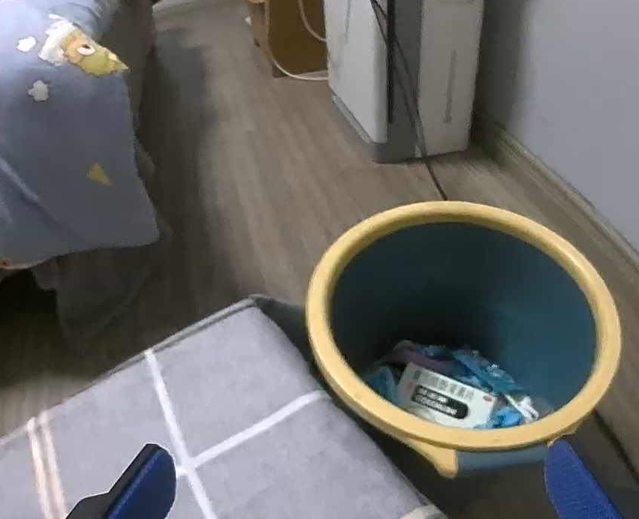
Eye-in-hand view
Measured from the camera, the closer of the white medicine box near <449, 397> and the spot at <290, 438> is the spot at <290, 438>.
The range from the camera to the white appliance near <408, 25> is 79.9 cm.
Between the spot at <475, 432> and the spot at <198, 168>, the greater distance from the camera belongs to the spot at <198, 168>.
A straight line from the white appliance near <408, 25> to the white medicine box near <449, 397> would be 68.9 cm long.
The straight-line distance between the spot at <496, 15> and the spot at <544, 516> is 93.8 cm.
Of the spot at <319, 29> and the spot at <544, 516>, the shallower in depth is the spot at <544, 516>.
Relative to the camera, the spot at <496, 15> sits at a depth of 84.4 cm.
